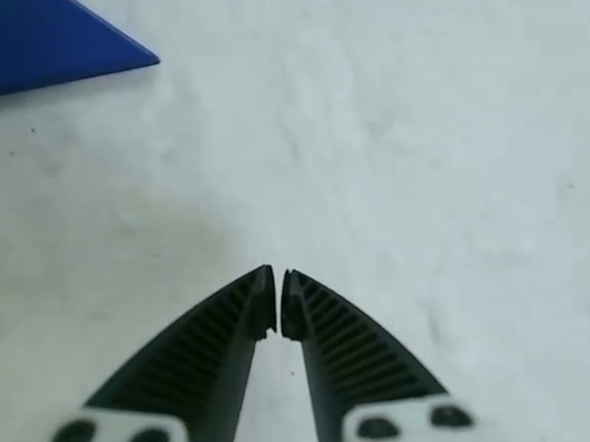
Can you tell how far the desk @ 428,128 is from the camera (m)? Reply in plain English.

I'd estimate 0.156 meters.

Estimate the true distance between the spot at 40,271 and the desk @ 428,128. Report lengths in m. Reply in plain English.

Roughly 0.142 meters.

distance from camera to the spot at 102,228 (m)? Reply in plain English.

0.155 meters, roughly.

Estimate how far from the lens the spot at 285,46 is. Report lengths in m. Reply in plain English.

The camera is 0.149 meters from the spot at 285,46.

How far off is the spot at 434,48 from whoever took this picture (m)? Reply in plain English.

The spot at 434,48 sits about 0.152 meters away.

